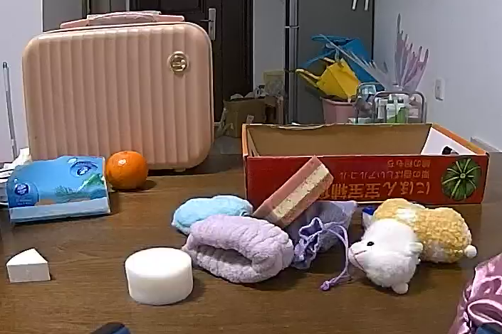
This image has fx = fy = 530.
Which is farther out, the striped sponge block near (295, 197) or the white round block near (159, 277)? Of the striped sponge block near (295, 197) and the white round block near (159, 277), the more remote from the camera is the striped sponge block.
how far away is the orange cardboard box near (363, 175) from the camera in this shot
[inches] The estimated depth of the orange cardboard box near (363, 175) from the camera is 26.6 in.
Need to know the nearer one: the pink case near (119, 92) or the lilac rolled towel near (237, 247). Comparing the pink case near (119, 92) with the lilac rolled towel near (237, 247), the nearer to the camera is the lilac rolled towel.
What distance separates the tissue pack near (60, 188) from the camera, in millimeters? The distance between the lens and the tissue pack near (60, 188) is 614 mm.
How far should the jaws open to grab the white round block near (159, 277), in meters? The white round block near (159, 277) has a width of 0.059 m.
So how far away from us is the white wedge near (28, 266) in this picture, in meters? The distance between the lens and the white wedge near (28, 266) is 0.467 m.
